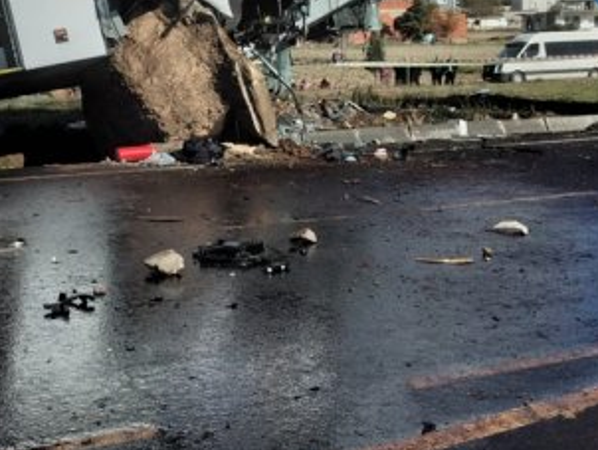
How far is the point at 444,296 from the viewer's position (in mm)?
5769

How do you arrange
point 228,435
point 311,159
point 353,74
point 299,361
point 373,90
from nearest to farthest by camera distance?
point 228,435, point 299,361, point 311,159, point 373,90, point 353,74

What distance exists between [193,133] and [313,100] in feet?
12.7

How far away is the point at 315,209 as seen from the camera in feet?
27.1

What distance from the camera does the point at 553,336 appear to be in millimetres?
5079

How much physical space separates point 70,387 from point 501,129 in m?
10.6

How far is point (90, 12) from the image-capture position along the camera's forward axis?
11.0 metres

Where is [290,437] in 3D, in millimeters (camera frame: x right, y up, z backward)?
(-39, -735, -3758)

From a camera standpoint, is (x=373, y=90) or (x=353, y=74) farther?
(x=353, y=74)

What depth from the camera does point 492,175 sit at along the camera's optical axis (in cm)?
1030

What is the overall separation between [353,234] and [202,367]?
9.88ft

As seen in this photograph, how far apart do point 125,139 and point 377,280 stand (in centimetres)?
616

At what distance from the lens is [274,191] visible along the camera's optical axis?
29.9 ft

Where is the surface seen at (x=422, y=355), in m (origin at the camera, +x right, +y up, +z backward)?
(0.52, -0.56, -4.72)

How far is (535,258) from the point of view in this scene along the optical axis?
674 centimetres

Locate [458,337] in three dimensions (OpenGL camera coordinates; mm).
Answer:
(718, -509, -5016)

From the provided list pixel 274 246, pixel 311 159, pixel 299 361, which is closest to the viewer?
pixel 299 361

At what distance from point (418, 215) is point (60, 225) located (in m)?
2.69

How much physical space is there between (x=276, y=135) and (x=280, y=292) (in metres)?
6.12

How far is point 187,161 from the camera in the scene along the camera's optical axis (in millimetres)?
10950

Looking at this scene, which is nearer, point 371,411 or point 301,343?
point 371,411

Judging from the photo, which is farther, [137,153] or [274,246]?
[137,153]

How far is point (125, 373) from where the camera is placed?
14.4 feet
